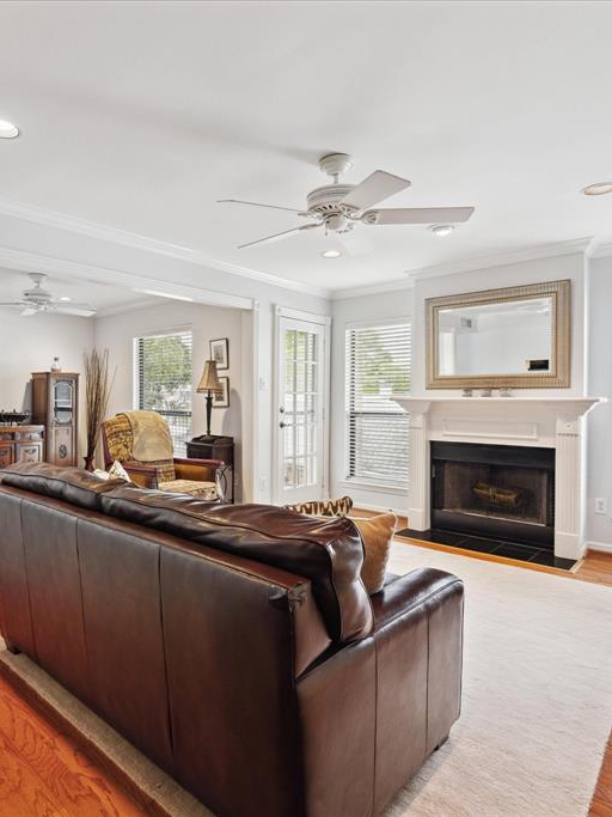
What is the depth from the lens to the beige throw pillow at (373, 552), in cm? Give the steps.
Opposite edges: (354, 516), (377, 592)
Physical size across the line of sight ≈ 25.1 cm
Apparent size = √((377 - 354)² + (592 - 516)²) = 79 px
Focal length ≈ 530 px
Depth = focal length · physical size / apparent size = 530 · 25.1 / 79 = 168.4 cm
